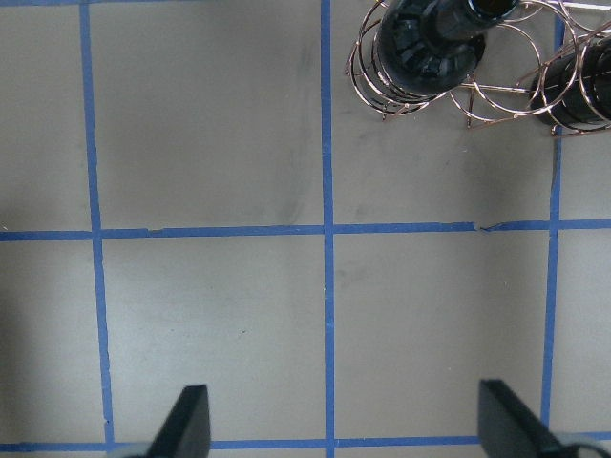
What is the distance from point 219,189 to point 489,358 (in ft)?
1.125

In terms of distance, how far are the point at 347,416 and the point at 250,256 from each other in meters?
0.207

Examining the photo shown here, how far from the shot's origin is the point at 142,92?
17.71 inches

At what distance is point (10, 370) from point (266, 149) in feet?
1.218

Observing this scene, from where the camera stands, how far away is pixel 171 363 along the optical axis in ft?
1.576

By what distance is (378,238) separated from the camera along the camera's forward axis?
46.6 centimetres

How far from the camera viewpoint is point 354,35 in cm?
44.4

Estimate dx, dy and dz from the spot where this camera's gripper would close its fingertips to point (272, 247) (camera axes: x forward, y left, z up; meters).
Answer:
(0.307, 0.052, 0.037)

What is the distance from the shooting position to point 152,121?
0.453m

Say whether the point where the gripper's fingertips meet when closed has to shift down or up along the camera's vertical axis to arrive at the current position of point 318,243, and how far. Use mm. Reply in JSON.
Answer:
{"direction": "up", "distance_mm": 41}

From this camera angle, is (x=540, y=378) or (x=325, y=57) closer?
(x=325, y=57)

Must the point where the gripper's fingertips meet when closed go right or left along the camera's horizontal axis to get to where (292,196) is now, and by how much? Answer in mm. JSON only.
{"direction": "left", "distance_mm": 30}

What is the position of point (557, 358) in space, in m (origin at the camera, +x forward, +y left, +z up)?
(0.479, -0.268, -0.144)

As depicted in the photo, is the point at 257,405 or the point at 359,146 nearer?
the point at 359,146

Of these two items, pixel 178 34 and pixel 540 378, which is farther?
pixel 540 378

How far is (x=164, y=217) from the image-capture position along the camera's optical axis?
463 millimetres

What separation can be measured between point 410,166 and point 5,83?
42.5 centimetres

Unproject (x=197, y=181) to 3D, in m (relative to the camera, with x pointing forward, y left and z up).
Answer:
(0.460, 0.119, 0.046)

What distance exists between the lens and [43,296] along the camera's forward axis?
0.472 m

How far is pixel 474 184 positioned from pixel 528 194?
0.188 feet

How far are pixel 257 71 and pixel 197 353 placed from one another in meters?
0.306

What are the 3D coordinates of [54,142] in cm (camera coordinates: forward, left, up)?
(45.5, 26.5, 8.7)

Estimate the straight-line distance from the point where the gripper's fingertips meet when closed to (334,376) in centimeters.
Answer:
33.9

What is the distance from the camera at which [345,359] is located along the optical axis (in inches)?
18.88

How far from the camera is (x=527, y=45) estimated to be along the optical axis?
444mm
